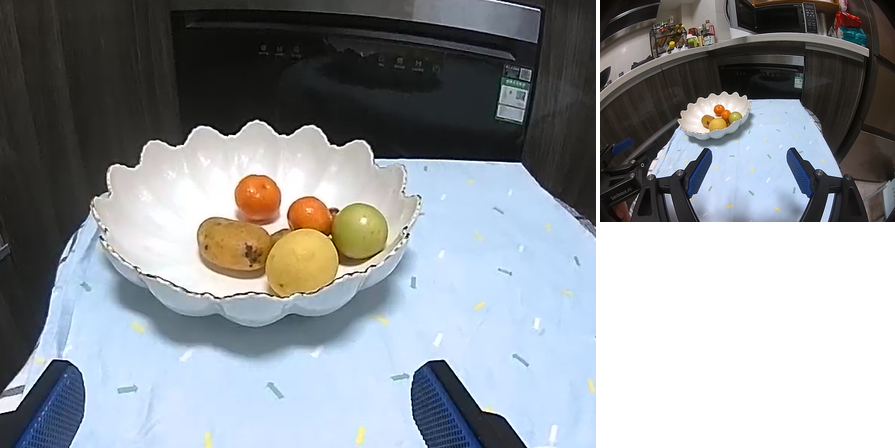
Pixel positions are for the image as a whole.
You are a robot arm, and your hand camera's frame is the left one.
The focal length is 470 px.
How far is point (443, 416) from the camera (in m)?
0.092
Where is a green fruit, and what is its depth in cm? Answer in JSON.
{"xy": [360, 230], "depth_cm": 38.0}
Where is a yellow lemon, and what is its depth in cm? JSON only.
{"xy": [303, 260], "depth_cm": 34.1}
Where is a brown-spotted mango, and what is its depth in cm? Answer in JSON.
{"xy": [233, 244], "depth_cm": 38.3}
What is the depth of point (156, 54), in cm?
77.3
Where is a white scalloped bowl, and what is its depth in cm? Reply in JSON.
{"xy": [168, 210], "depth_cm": 46.4}
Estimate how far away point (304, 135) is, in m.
0.503
